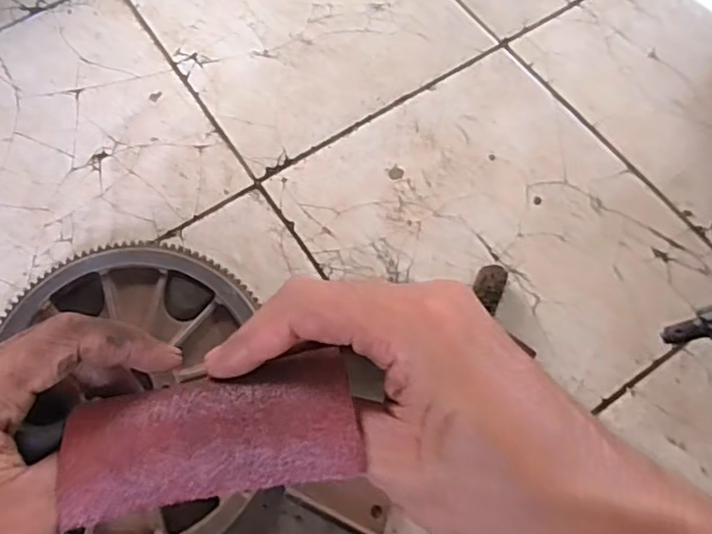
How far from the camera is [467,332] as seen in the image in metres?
0.209

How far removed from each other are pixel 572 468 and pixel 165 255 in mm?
543

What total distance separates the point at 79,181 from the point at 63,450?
0.602 meters

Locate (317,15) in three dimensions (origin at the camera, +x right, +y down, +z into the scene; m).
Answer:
(-0.056, -0.359, 0.863)

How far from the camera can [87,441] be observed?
0.695 feet

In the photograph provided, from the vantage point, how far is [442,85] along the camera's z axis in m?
0.861

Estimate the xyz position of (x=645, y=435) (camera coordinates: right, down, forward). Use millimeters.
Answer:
(276, 158, 764)

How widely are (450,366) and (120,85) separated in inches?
28.52

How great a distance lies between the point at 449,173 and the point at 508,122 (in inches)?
4.40

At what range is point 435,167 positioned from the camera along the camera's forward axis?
2.701 feet

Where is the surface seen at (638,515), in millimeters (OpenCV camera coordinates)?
(72, 64, 209)

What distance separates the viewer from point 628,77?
2.992ft

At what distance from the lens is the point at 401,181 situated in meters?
0.810

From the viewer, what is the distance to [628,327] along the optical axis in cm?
79.7

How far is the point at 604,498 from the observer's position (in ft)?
0.683

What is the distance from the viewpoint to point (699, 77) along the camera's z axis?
0.931 m

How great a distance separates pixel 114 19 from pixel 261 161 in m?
0.312

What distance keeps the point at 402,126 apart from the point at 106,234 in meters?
0.402
